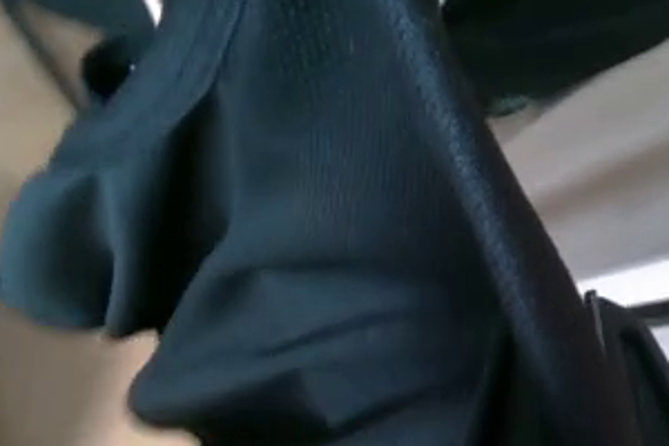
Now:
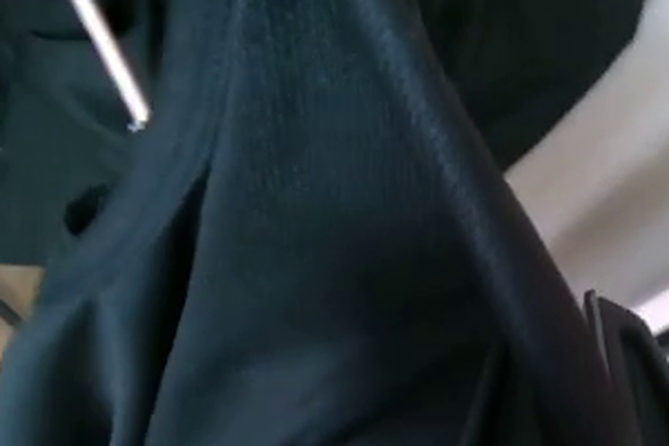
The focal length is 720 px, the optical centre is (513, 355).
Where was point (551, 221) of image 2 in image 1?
[642, 134]
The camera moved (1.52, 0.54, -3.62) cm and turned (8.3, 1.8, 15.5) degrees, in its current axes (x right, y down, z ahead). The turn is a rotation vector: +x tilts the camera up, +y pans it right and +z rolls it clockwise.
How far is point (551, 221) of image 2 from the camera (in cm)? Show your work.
Same point in image 1: (642, 134)
Lens distortion: small
With the camera's turn undone = (642, 134) rotated by (-8.3, -1.8, -15.5) degrees = (567, 221)
Disparity in x = 567 − 551 = 16 px
Pixels from centre = 567 − 513 = 54 px
Depth = (focal length × move right − pixels from centre × move ahead) ÷ disparity = (720 × 1.52 − 54 × (-3.62)) ÷ 16 = (1094.4 − (-195.48)) ÷ 16 = 1289.88 ÷ 16 = 80.6 cm
